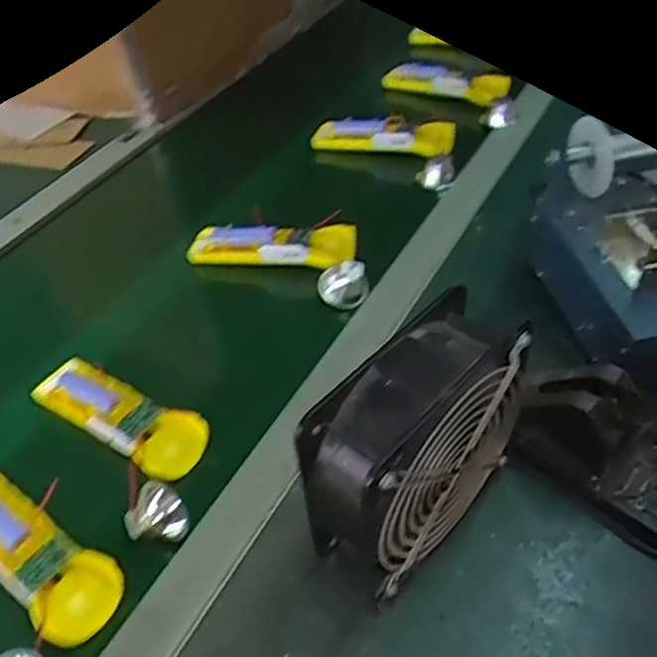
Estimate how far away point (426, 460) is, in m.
0.385
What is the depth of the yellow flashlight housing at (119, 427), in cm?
53.2
